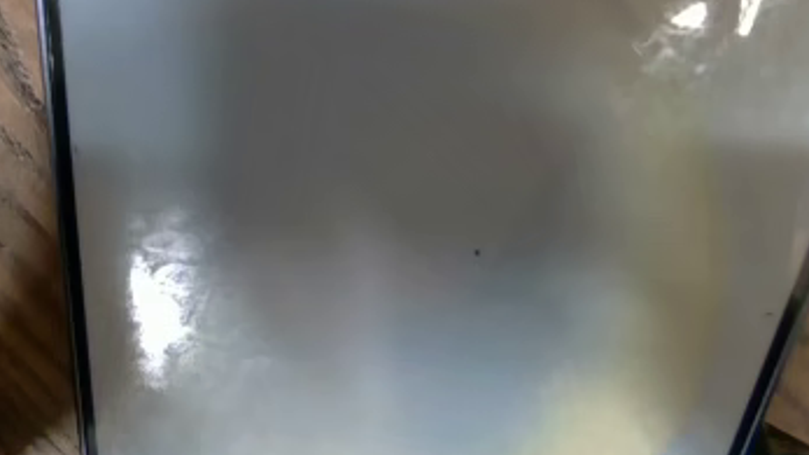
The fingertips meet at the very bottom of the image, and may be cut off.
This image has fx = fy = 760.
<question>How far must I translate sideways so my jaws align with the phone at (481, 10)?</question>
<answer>1.3 cm right.</answer>
